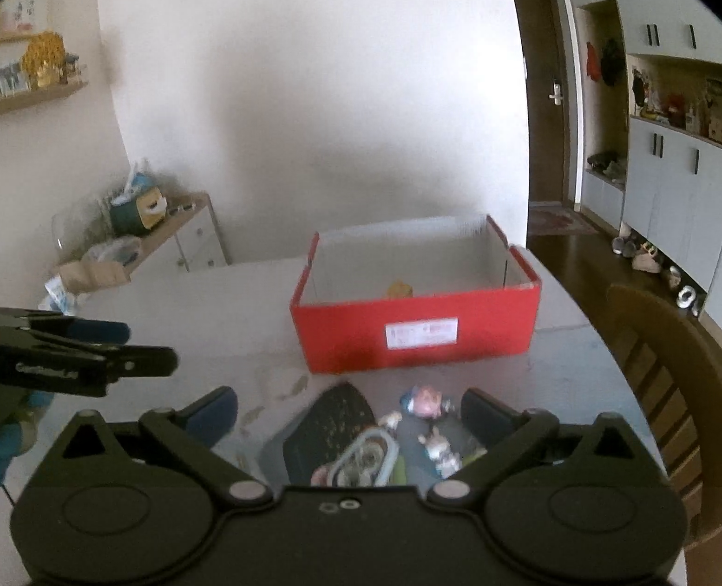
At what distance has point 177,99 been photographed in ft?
3.550

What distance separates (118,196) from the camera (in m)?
1.003

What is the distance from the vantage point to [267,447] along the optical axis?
0.343 metres

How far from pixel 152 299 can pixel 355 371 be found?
1.787ft

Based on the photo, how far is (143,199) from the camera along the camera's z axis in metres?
1.015

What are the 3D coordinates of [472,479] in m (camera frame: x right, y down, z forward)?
(0.022, 0.036, 0.058)

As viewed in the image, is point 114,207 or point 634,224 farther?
point 634,224

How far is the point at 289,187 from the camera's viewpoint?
51.09 inches

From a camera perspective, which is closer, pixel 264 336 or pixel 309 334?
pixel 309 334

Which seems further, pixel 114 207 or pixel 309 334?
pixel 114 207

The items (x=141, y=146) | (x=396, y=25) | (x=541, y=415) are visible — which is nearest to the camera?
(x=541, y=415)

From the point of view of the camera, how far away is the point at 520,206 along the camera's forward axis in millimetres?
1302

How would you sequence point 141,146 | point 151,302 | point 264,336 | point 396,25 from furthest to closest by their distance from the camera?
point 141,146 → point 396,25 → point 151,302 → point 264,336

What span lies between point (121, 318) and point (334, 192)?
91.4cm

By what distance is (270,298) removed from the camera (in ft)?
2.007

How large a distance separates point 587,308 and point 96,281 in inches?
85.64

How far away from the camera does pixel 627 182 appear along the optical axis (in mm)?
1852

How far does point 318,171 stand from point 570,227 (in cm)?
218.4

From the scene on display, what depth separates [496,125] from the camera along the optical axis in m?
1.130

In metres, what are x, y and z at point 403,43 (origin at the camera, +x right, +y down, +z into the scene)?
(0.159, -0.886, 0.990)

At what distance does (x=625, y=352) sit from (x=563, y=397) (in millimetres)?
1417

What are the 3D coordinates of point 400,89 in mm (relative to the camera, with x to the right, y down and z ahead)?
(146, -732, 1088)

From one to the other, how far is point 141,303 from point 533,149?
119.22 inches
